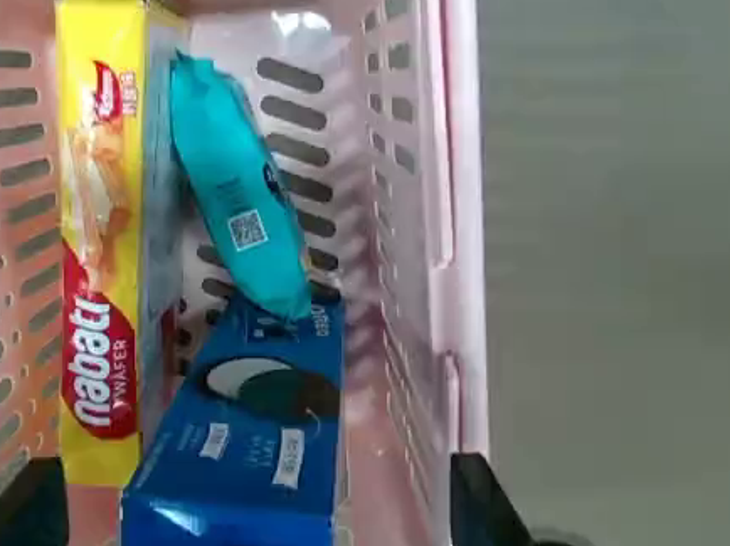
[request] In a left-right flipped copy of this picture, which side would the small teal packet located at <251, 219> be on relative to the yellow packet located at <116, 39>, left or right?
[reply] Left
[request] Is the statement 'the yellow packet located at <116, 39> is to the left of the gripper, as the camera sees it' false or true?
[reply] True
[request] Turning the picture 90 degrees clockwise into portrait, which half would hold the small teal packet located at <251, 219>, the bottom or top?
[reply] Top
